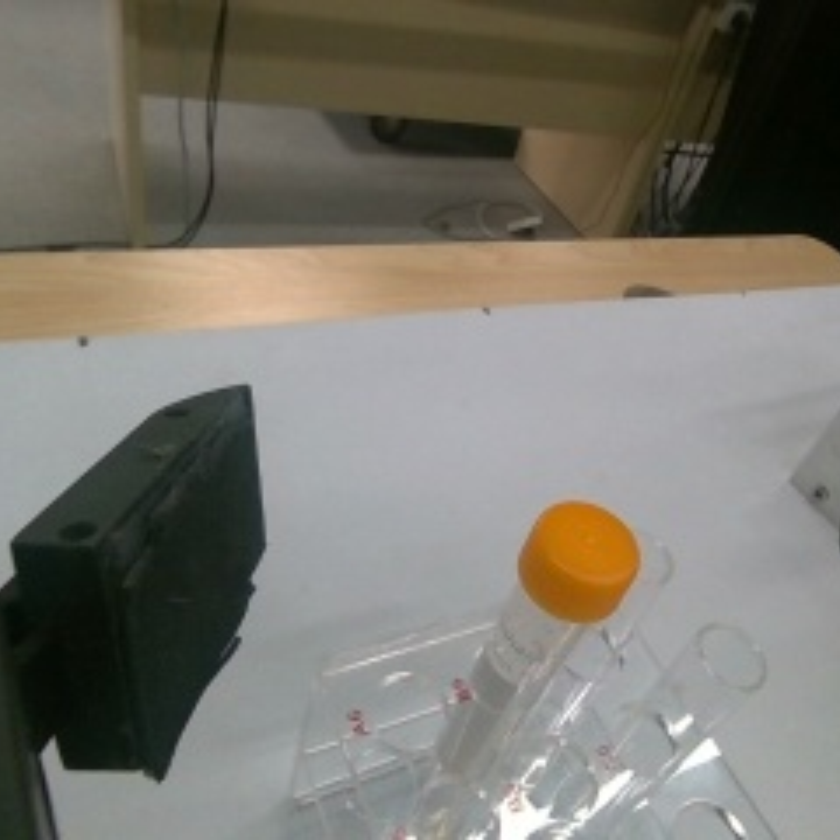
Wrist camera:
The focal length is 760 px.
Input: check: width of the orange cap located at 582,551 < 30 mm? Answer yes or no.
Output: Yes
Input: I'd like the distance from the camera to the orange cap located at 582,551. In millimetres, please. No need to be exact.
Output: 137 mm
